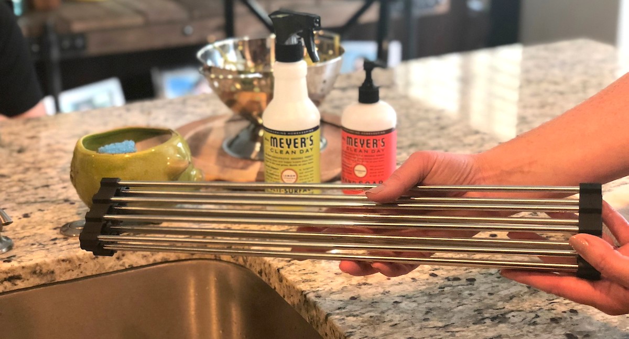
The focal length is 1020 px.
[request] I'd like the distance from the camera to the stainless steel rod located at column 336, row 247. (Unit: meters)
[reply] The stainless steel rod located at column 336, row 247 sits about 0.967 m away.
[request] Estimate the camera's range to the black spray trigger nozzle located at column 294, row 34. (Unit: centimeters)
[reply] It's about 114.0 cm away.
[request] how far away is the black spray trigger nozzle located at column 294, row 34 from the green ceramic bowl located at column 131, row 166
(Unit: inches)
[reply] The distance is about 9.2 in.
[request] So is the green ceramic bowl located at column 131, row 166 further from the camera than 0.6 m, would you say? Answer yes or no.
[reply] Yes
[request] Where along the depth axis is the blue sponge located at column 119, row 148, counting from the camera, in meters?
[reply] Maybe 1.159 m.
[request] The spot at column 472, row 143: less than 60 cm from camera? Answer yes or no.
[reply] No
